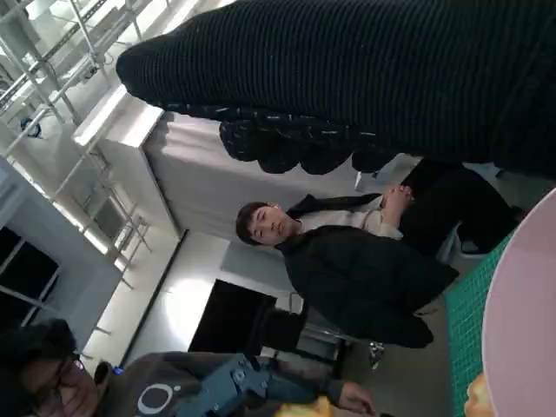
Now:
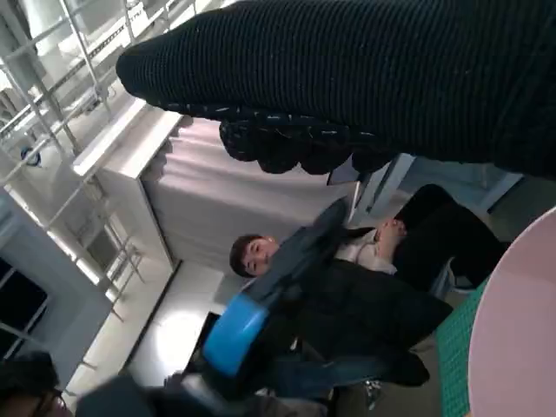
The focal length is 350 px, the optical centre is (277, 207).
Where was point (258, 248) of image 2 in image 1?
[264, 215]
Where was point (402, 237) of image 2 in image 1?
[409, 203]
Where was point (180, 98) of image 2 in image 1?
on the gripper
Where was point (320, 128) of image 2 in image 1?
on the gripper
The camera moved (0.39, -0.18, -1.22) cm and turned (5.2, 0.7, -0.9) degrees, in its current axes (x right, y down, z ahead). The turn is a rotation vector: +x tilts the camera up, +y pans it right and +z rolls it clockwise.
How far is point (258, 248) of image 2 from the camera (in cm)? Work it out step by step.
Same point in image 1: (264, 215)
Lens distortion: small
Corrected for the turn = (264, 215) rotated by (-5.2, -0.7, 0.9) degrees = (259, 247)
Disparity in x = 259 − 258 = 1 px, too small to triangulate
Depth by eye ≈ 131.5 cm
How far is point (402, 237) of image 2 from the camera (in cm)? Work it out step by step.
Same point in image 1: (409, 203)
Lens distortion: small
Corrected for the turn = (409, 203) rotated by (-5.2, -0.7, 0.9) degrees = (404, 237)
Disparity in x = 404 − 402 = 2 px, too small to triangulate
Depth by eye ≈ 113.1 cm
